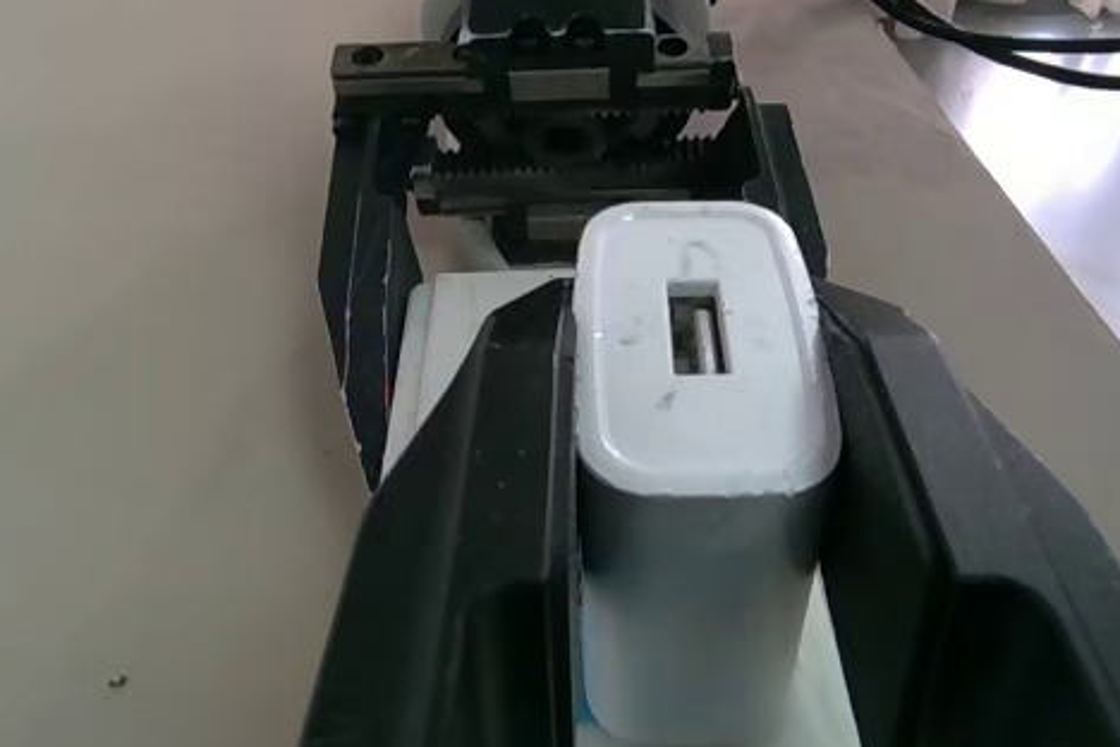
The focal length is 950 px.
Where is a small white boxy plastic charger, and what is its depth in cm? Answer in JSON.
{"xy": [704, 401], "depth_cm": 8.1}
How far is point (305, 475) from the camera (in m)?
0.18
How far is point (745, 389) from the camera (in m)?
0.08
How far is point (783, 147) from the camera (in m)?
0.18
